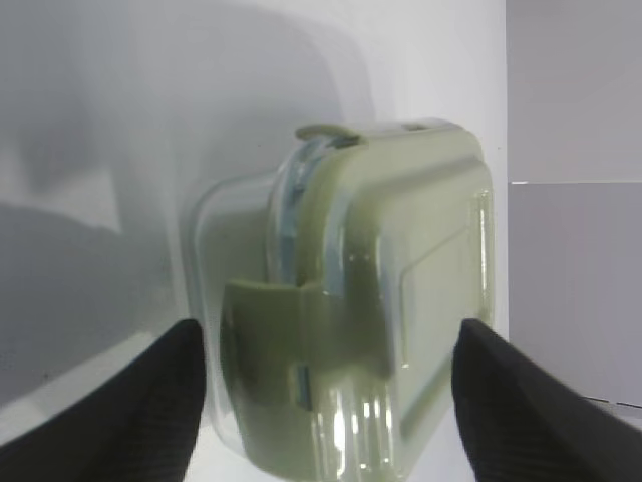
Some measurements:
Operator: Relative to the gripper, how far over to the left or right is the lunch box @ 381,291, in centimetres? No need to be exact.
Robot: right: 1cm
